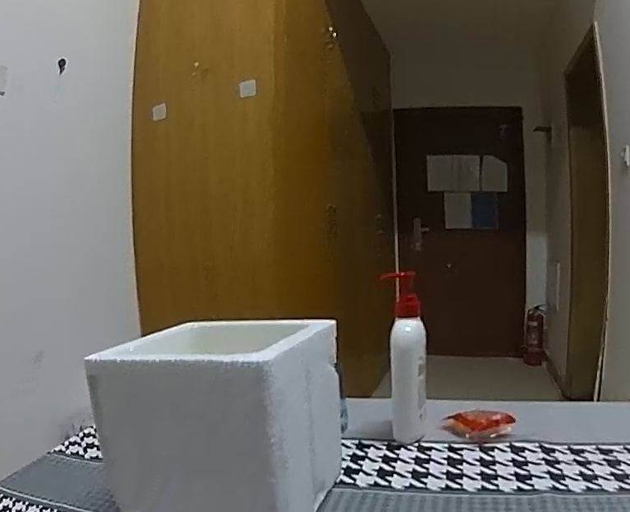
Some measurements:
the spot at (537,308) depth beyond the spot at (353,159) = 100 centimetres
the spot at (303,49) distance to camera = 195 centimetres
distance from camera to the spot at (236,307) = 174 centimetres
depth reading for the spot at (30,193) = 136 centimetres
far object the spot at (344,487) vs the spot at (72,152) = The spot at (72,152)
real distance the spot at (303,49) to the spot at (537,308) = 284 centimetres
the spot at (72,152) distance from the spot at (353,159) = 158 centimetres
